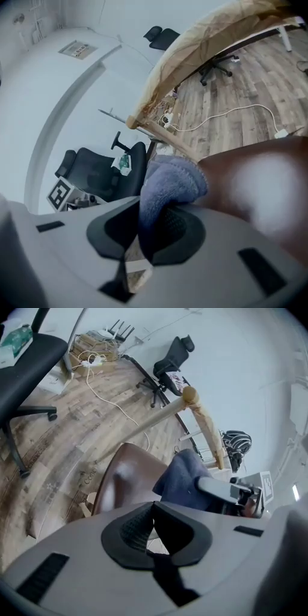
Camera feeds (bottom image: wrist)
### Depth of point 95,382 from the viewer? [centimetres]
about 64.3 centimetres

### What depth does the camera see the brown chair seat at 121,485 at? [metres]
about 0.262 metres

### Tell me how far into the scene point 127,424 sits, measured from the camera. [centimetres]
about 86.9 centimetres

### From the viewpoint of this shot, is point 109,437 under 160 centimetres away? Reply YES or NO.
YES

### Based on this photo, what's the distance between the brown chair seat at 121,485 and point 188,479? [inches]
about 7.8 inches

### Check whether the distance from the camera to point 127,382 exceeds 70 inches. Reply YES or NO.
NO

